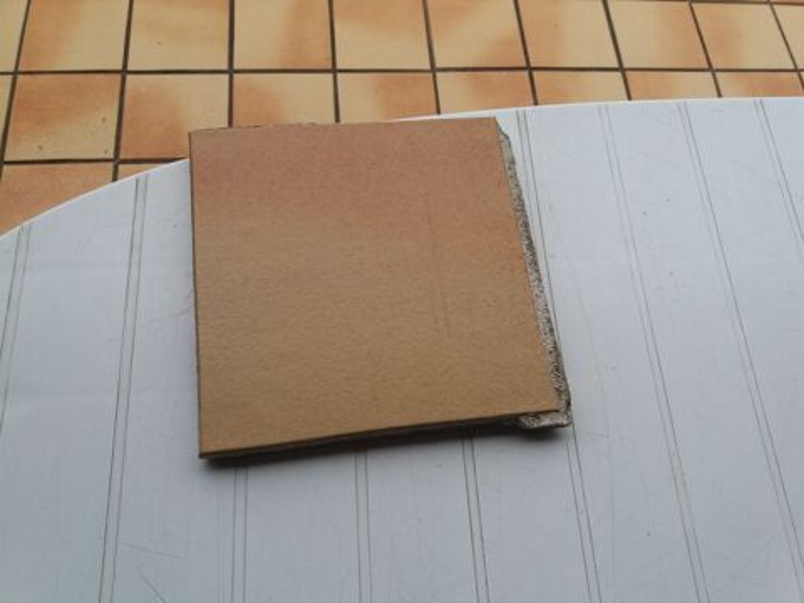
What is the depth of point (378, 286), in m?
0.391
